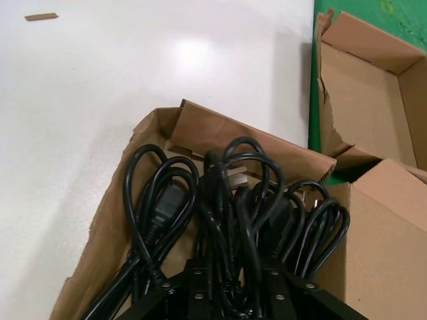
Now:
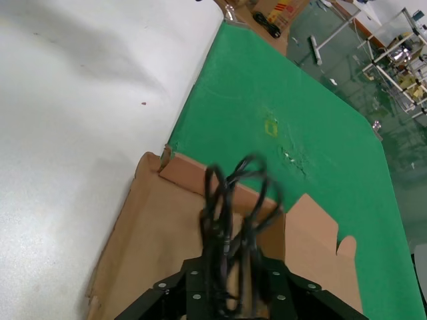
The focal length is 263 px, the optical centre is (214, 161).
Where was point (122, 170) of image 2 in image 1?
[293, 39]
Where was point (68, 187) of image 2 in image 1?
[267, 50]
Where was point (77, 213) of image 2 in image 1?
[278, 65]
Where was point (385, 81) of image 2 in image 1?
out of view
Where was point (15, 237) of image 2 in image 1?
[252, 77]
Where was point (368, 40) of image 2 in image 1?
out of view
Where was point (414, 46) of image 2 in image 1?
out of view
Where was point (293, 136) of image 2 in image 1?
[408, 13]
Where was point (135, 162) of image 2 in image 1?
[298, 34]
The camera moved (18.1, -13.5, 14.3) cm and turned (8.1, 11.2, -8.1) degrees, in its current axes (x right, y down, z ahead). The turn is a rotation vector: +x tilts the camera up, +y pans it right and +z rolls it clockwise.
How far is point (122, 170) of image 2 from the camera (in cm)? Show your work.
Match in image 1: (293, 39)
Lens distortion: small
With the camera's turn undone = (293, 39) rotated by (-8.1, -11.2, 8.1) degrees = (249, 93)
Shift in x = 249 - 122 = 127 px
Pixels from centre = 249 - 214 = 35 px
Depth = (focal length * move right - pixels from centre * move ahead) / shift = (263 * 18.1 - 35 * 14.3) / 127 = (4760.3 - 500.5) / 127 = 4259.8 / 127 = 33.5 cm
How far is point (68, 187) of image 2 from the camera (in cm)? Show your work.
Match in image 1: (267, 50)
Lens distortion: small
With the camera's turn undone = (267, 50) rotated by (-8.1, -11.2, 8.1) degrees = (225, 98)
Shift in x = 225 - 68 = 157 px
Pixels from centre = 225 - 214 = 11 px
Depth = (focal length * move right - pixels from centre * move ahead) / shift = (263 * 18.1 - 11 * 14.3) / 157 = (4760.3 - 157.3) / 157 = 4603 / 157 = 29.3 cm
